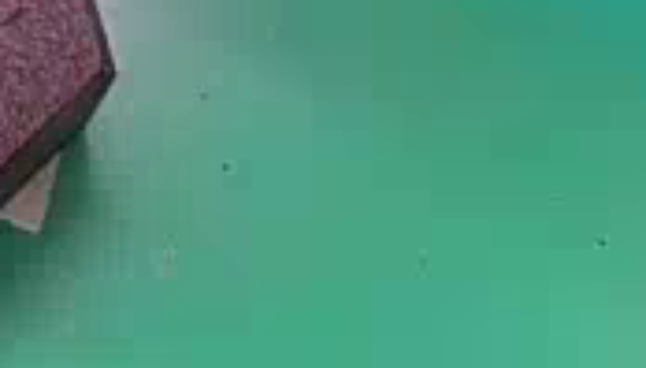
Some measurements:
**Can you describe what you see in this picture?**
A mostly bare green surface with a few dark specks, and at the left edge a speckled purplish-brown object with a dark side and a small pale piece below it.

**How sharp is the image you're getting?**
Blurry and blocky, with low detail.

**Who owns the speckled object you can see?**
I can't tell from a photo who owns it.

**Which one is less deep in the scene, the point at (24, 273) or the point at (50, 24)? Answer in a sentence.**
Of the point at (24, 273) and the point at (50, 24), the camera is closer to the point at (50, 24).

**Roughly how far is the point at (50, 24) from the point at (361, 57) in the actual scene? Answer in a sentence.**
The 3D distance between the point at (50, 24) and the point at (361, 57) comes to 10.8cm.

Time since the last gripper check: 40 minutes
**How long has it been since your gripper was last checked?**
40 minutes.

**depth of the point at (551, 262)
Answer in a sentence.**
The distance between the lens and the point at (551, 262) is 24.1cm.

